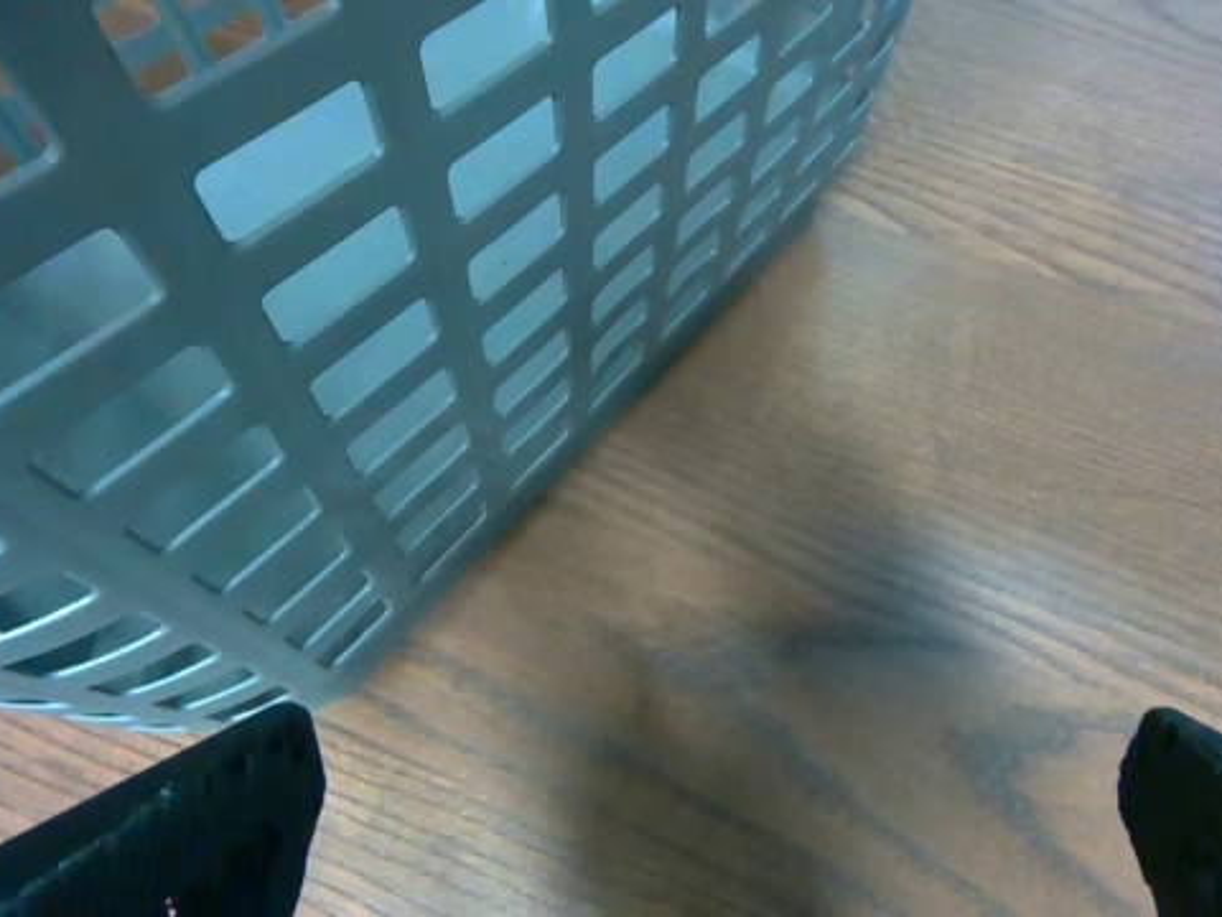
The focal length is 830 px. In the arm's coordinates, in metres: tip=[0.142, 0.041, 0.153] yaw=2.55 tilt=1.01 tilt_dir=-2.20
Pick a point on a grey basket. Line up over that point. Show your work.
Grey basket: at (322, 243)
Going straight down, the gripper lands at: (675, 878)
Offset right in the image: about -0.060 m
Offset up in the image: about 0.071 m
Image right, in the arm's axes = (cos(yaw), sin(yaw)) = (cos(2.55), sin(2.55)) = (-0.830, 0.558)
Image up, in the arm's axes = (-sin(yaw), cos(yaw)) = (-0.558, -0.830)
Move = offset right * image right + offset up * image up = -0.060 * (-0.830, 0.558) + 0.071 * (-0.558, -0.830) = (0.010, -0.092) m
New position = tip + move = (0.142, 0.041) + (0.010, -0.092) = (0.152, -0.051) m
Distance to move = sqrt(0.010^2 + (-0.092)^2) = 0.093 m
Lined up before the move (within 0.02 m)? 0.093 >= 0.02, so no
